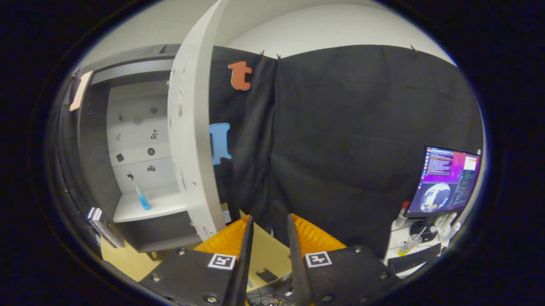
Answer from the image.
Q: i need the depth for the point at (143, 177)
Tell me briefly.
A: Maybe 539mm.
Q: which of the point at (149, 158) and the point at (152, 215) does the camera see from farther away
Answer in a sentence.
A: It would be the point at (149, 158).
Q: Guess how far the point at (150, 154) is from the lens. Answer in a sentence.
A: The point at (150, 154) sits about 568mm away.
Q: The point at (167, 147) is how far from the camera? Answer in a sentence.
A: I'd estimate 628mm.
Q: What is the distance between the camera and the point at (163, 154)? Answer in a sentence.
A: I'd estimate 613mm.
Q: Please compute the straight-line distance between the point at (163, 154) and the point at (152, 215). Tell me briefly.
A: Roughly 374mm in a straight line.
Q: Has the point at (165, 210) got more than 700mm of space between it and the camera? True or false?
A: false
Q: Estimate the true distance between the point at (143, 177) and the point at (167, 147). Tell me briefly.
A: Best guess: 229mm.
